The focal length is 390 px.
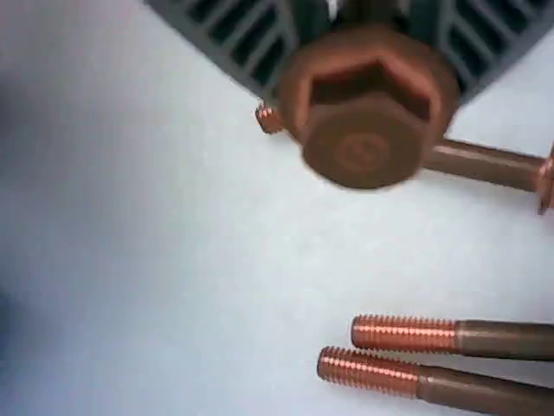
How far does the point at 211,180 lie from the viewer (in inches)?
9.62

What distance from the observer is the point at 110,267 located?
0.25m

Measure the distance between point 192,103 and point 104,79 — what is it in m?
0.05

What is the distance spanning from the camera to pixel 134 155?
240 mm

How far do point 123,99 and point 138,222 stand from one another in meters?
0.07

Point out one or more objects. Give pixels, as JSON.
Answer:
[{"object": "copper-coloured bolt", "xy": [369, 107]}]

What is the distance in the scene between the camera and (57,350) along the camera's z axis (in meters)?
0.26

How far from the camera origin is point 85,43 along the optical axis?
9.00 inches

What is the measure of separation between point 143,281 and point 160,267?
15mm

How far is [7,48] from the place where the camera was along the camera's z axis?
22.7 cm

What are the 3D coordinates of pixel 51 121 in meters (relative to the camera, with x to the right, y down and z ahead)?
(-0.135, -0.051, 0.235)

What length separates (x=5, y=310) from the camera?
25.2 cm

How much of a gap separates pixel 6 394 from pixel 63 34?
236 millimetres

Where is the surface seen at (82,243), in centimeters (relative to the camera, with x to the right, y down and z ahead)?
(-12.2, 2.3, 24.7)

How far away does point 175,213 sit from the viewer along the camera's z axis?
247 millimetres
